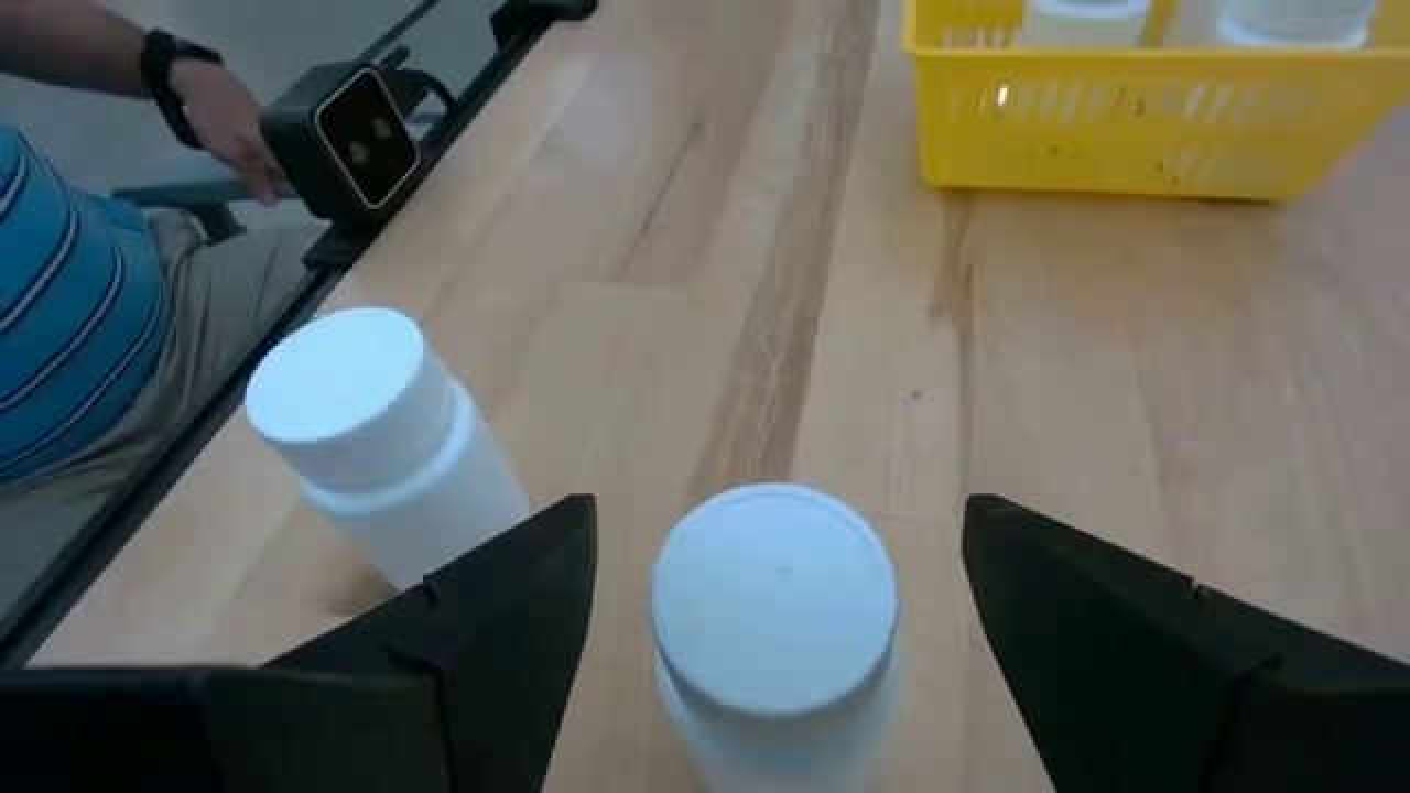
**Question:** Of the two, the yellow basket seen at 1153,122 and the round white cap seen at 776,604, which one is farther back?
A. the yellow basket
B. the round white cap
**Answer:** A. the yellow basket

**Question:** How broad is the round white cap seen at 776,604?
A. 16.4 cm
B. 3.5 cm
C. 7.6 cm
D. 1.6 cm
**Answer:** B. 3.5 cm

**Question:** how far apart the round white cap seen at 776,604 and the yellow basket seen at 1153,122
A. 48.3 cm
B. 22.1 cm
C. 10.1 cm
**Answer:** B. 22.1 cm

